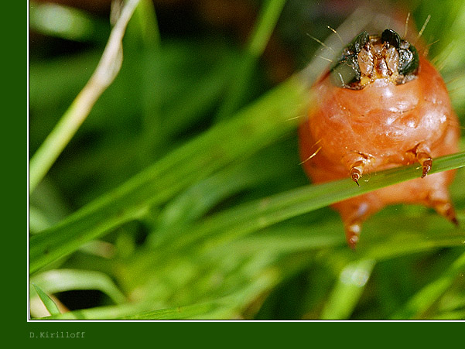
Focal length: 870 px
> How far does the broken grass stem located at (96,80) sit from the green grass blade located at (323,196) in mm? A rough figure will do. Tell me briefly.
Best guess: 26 mm.
> Would the surface at (326,19) be farther from the viewpoint than the broken grass stem located at (96,80)?
yes
> Say which is more distant from the camera: the larva's orange body or the surface at (371,270). Tell me briefly.
It's the surface at (371,270).
> Estimate depth: the grass blade located at (176,172). (in mm) A rough figure will do. Tell me briefly.
The depth is 78 mm.
